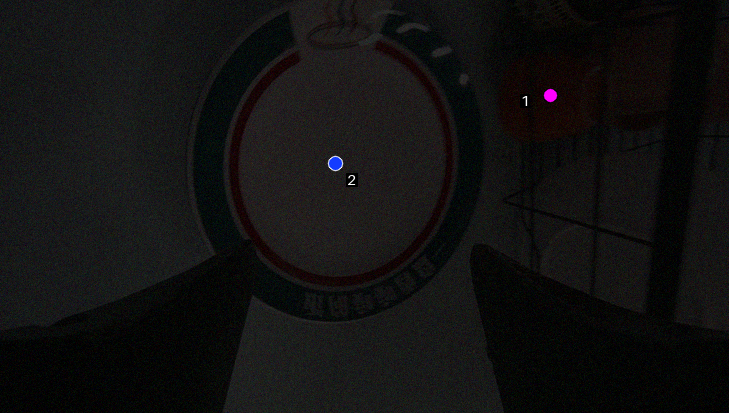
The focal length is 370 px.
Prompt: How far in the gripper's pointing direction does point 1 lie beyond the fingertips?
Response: about 13.2 cm

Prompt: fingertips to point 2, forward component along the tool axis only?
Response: about 8.7 cm

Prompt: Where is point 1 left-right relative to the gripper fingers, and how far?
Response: 12.6 cm to the right

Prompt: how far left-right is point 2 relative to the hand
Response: 1.7 cm to the left

